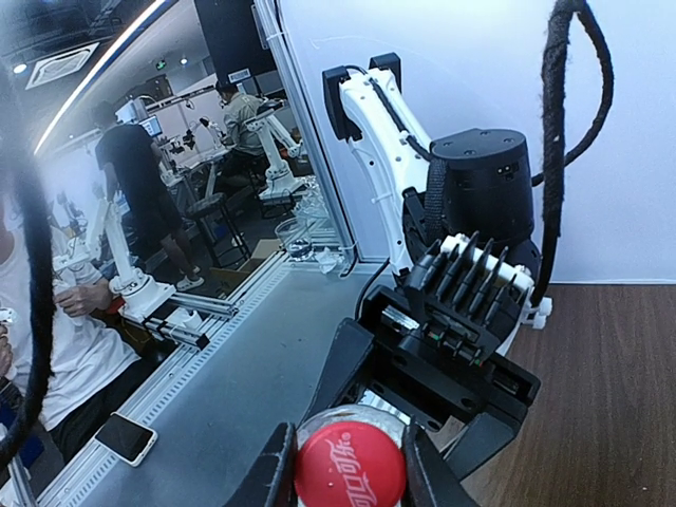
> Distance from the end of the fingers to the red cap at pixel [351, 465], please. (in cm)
Roughly 1.3 centimetres.
